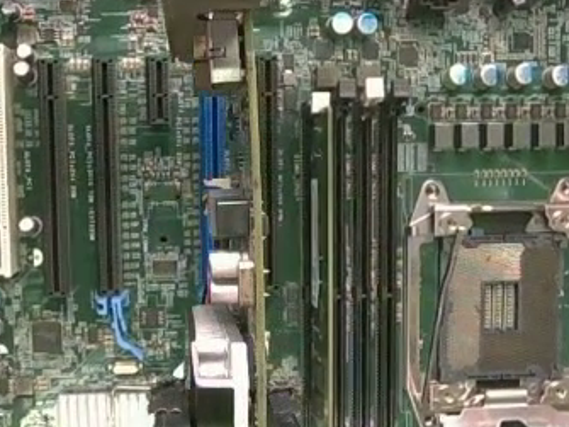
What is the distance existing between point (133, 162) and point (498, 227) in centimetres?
14.9

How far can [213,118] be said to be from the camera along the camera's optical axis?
0.257 m

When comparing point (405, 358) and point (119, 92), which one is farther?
point (405, 358)

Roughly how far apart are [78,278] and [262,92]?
0.334 ft

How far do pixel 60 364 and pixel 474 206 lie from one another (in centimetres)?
17.6

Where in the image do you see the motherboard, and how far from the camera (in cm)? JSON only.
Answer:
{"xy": [68, 46], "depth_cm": 24.9}

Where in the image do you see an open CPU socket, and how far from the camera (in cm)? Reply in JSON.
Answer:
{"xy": [500, 291], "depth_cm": 28.8}

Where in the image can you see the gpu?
(223, 320)

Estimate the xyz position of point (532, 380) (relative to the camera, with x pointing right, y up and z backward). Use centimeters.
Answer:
(10.1, -6.9, -29.4)

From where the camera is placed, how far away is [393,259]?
0.903 feet

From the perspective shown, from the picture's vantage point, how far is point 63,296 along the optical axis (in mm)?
255

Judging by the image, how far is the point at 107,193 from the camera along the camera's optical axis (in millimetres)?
255

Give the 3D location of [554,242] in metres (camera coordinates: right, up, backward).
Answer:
(0.108, -0.012, -0.288)

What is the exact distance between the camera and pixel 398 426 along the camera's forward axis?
285 mm

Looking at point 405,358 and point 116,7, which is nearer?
point 116,7

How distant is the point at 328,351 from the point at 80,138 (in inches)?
5.08

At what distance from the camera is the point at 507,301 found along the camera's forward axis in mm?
289

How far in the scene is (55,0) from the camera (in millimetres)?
247

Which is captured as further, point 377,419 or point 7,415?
point 377,419

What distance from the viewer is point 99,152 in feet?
0.827
